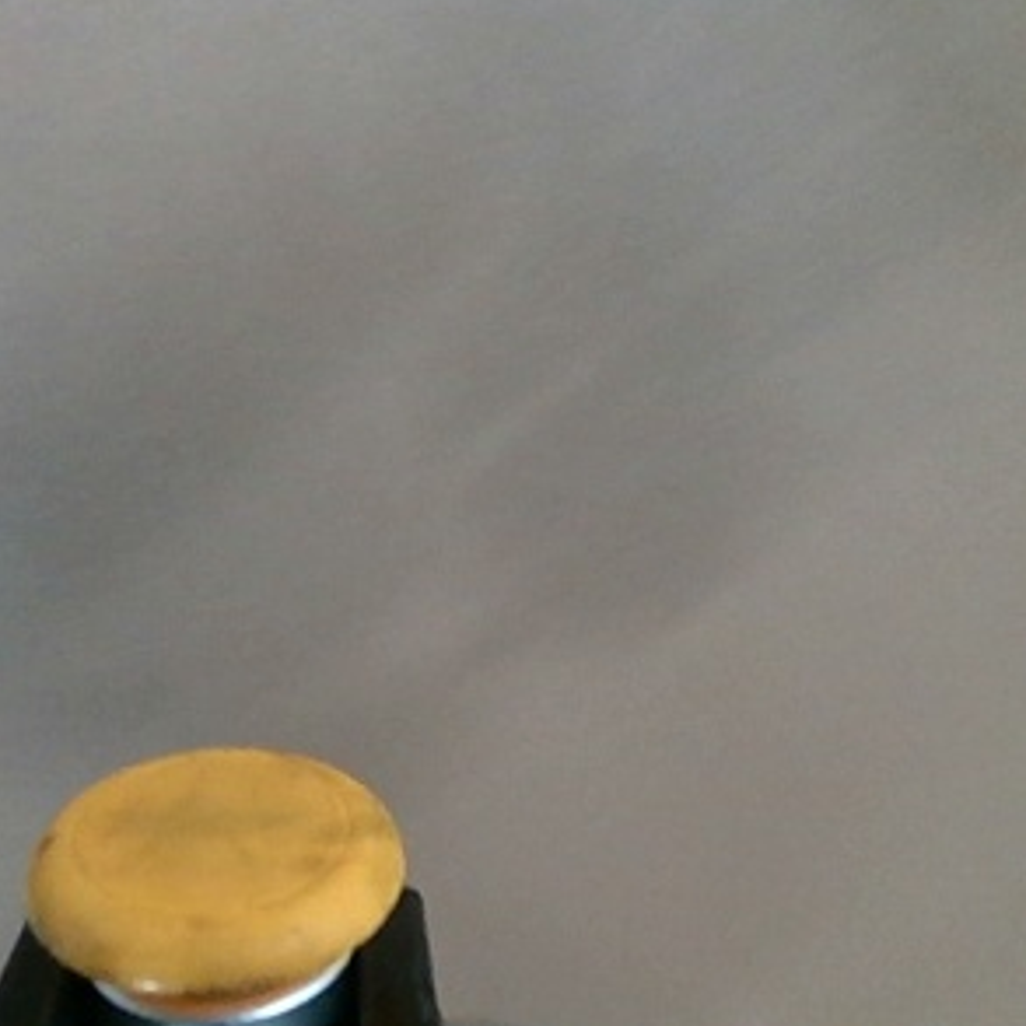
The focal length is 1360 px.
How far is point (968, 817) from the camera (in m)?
0.276
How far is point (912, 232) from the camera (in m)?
0.229
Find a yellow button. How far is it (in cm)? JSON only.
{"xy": [211, 880], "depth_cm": 13.8}
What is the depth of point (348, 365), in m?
0.236
